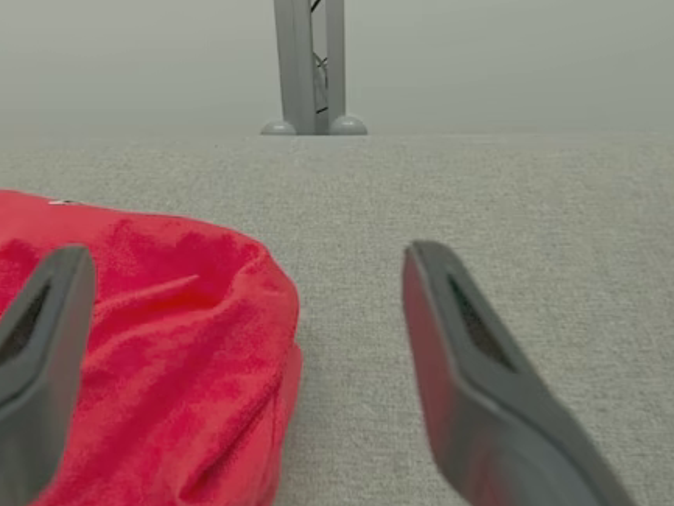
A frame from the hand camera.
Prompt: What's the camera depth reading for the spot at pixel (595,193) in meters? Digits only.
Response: 0.427

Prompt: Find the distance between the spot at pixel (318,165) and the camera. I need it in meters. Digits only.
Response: 0.456

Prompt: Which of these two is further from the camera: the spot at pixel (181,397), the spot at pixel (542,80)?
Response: spot at pixel (542,80)

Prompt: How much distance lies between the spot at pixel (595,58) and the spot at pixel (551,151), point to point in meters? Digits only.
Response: 0.322

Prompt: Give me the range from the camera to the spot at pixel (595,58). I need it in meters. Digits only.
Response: 0.747

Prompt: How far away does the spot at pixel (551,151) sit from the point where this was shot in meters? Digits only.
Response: 0.473

